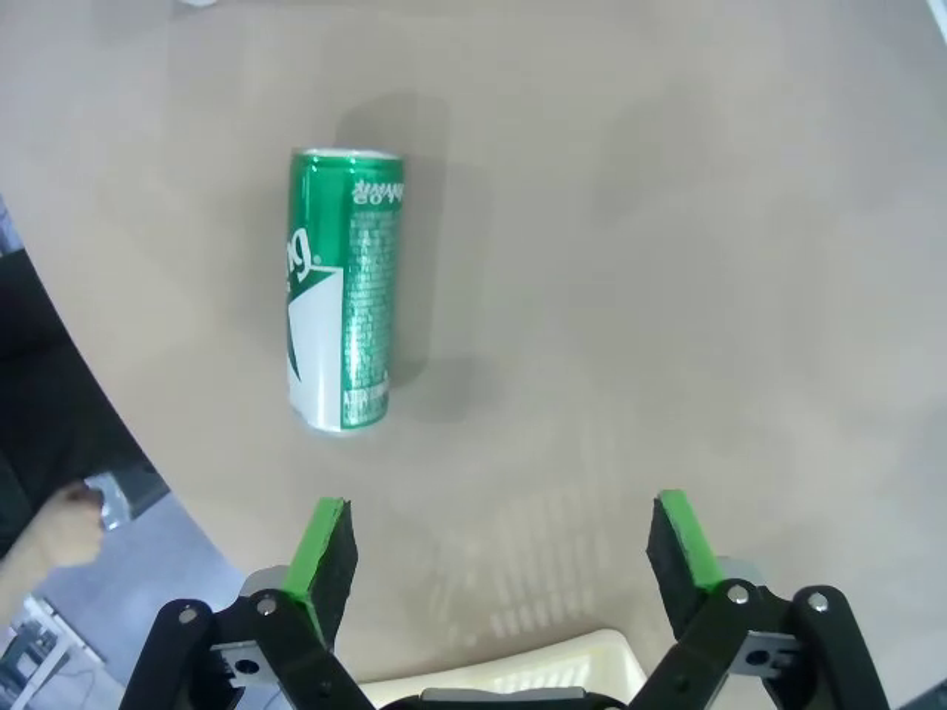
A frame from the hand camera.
**Question:** How wide should I open the fingers to get around the can? Round it.
**Answer:** 5 centimeters

**Question:** For this image, determine the depth of the can. Round it.
**Answer:** 21 centimeters

